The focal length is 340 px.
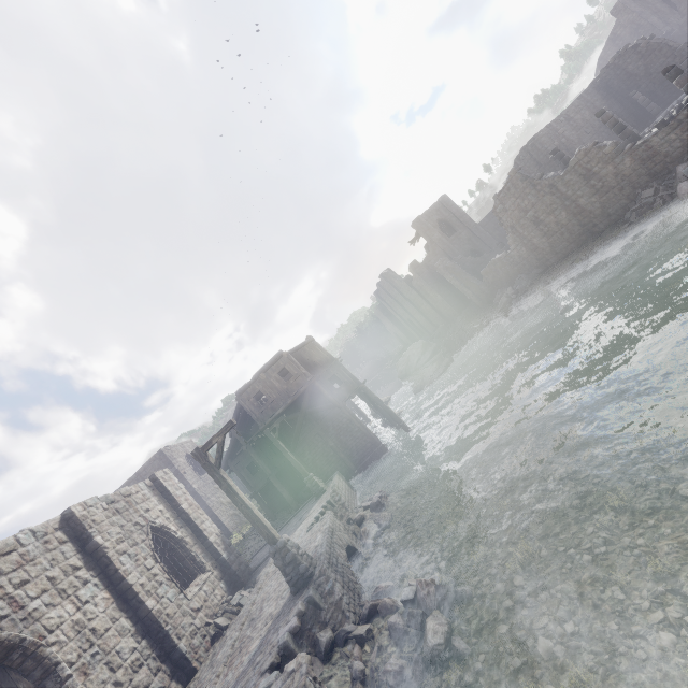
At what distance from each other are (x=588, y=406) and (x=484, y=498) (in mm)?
3955

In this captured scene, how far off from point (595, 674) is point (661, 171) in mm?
23016

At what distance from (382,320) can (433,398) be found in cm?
4590

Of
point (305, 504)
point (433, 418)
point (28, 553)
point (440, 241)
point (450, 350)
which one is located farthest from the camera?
point (440, 241)

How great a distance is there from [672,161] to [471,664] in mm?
23351

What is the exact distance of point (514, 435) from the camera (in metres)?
11.8

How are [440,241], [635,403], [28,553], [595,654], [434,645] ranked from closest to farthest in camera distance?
[595,654] < [434,645] < [635,403] < [28,553] < [440,241]

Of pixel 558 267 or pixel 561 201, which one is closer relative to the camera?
pixel 561 201

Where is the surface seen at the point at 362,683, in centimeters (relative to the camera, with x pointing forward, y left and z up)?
(653, -36, -644)

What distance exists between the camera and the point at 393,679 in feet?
20.2

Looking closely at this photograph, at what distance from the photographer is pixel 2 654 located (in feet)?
25.9

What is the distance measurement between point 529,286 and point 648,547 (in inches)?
1075

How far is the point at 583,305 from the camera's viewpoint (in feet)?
57.3

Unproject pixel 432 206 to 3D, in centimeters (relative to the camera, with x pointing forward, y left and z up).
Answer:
(4584, -1182, 1827)

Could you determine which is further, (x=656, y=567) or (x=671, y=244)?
(x=671, y=244)

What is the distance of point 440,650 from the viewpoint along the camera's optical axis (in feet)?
20.6

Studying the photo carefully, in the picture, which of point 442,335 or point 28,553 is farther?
point 442,335

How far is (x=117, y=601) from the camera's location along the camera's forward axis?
10.7m

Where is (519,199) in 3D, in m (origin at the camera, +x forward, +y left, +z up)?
(25.39, -12.97, 10.67)

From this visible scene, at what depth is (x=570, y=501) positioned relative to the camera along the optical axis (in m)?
7.25

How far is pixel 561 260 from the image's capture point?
25.9 m

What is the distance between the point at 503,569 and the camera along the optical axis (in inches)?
276

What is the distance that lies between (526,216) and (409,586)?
2635cm
